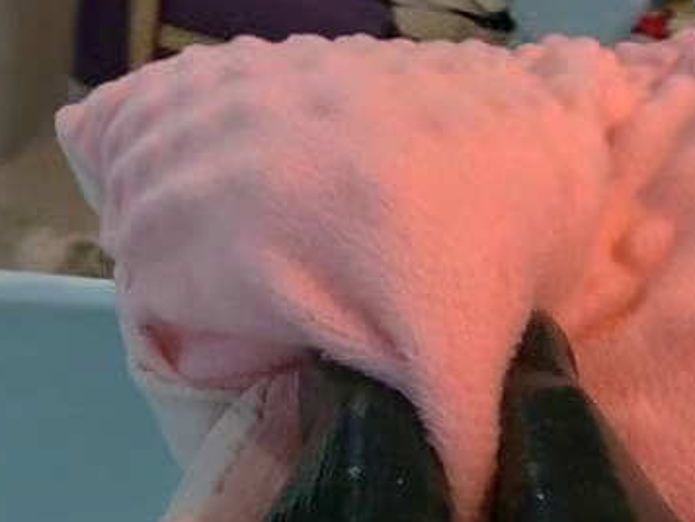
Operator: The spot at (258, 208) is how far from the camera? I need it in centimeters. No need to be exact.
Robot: Roughly 10 centimeters from the viewpoint.
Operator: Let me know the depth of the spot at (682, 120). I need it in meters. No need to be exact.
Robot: Its depth is about 0.14 meters.
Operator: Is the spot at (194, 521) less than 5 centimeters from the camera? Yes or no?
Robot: no
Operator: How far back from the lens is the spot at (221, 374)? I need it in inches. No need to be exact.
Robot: Depth: 4 inches.
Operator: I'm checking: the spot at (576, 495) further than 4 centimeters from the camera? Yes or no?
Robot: yes
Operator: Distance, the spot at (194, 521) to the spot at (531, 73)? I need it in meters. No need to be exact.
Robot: Around 0.10 meters.
